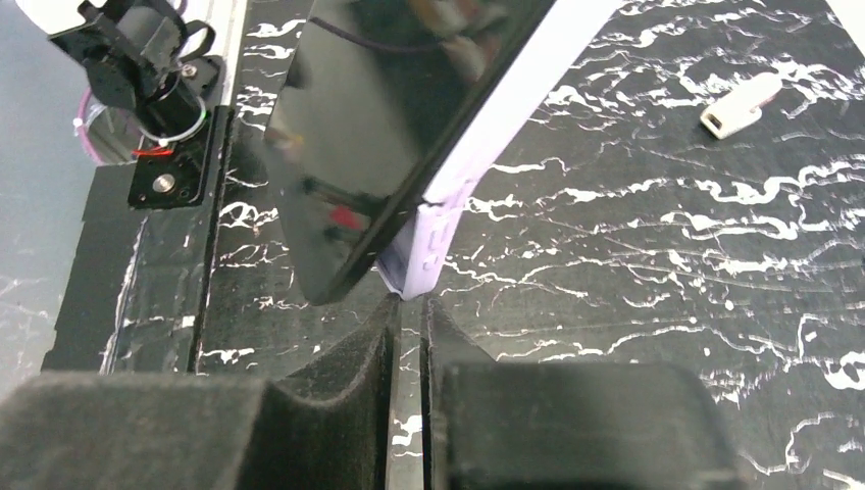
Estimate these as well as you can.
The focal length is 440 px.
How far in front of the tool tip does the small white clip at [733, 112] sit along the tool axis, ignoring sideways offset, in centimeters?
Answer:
28
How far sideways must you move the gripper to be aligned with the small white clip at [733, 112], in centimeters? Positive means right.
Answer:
30
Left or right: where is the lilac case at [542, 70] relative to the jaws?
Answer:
right
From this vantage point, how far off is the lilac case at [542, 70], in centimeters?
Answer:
7
